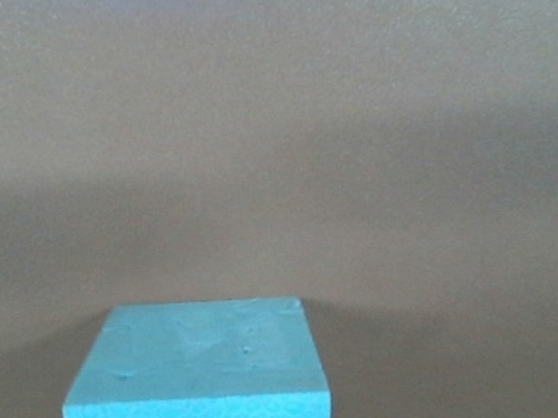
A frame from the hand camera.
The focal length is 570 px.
Query: Where in the image can you see a light blue block? If something is missing from the image, reply missing.
Result: x=196, y=386
